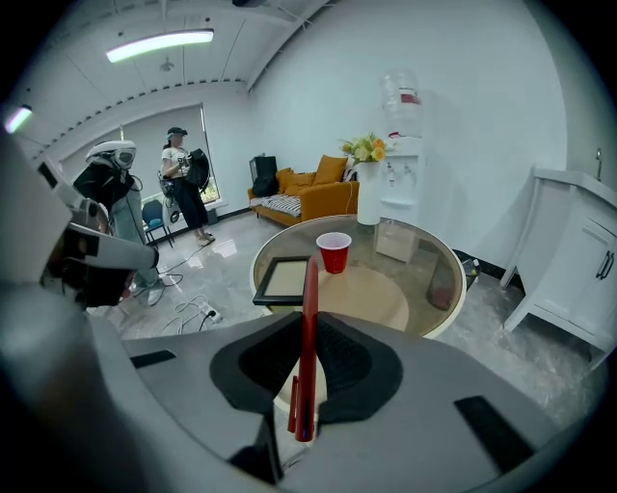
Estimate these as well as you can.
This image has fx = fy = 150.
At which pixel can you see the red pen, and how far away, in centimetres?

(309,284), 13.1 cm

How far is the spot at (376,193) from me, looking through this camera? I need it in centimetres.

49.5

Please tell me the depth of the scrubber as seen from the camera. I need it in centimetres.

No scrubber visible

